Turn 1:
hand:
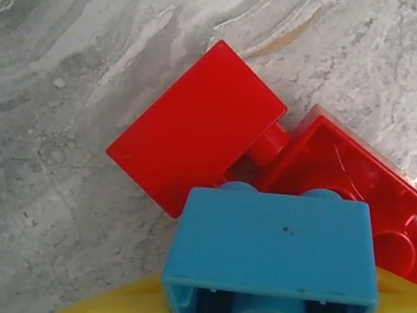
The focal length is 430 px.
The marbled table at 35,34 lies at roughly 11.6 centimetres from the camera.
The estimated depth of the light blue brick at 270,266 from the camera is 6.2 centimetres.
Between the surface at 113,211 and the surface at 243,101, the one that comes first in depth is the surface at 243,101.
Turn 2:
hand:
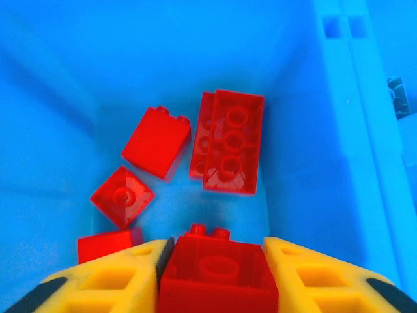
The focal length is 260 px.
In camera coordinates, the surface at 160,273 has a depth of 7.2 centimetres.
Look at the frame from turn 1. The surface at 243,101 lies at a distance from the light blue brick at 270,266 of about 3.5 centimetres.
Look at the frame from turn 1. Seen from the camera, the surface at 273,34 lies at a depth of 11.2 centimetres.
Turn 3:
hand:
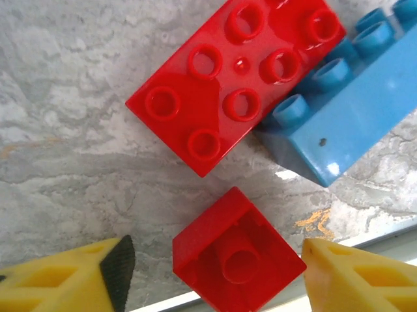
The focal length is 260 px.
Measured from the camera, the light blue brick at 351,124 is 7.0 centimetres away.
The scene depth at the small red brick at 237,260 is 8.3 centimetres.
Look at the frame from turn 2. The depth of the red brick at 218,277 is 7.1 centimetres.
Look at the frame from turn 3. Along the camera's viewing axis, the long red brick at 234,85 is 7.4 centimetres out.
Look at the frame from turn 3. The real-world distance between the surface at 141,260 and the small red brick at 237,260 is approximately 4.0 centimetres.
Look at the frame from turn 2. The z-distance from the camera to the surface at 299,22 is 11.3 centimetres.
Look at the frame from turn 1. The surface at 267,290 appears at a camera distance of 5.9 centimetres.
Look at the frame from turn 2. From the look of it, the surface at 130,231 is 15.4 centimetres from the camera.
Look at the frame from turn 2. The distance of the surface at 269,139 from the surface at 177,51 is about 7.8 centimetres.
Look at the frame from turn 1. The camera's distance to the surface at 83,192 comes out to 11.9 centimetres.
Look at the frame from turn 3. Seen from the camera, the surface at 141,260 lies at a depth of 9.9 centimetres.
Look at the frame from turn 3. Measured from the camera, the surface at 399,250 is 11.9 centimetres away.
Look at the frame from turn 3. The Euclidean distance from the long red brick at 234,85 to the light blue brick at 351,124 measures 3.4 centimetres.
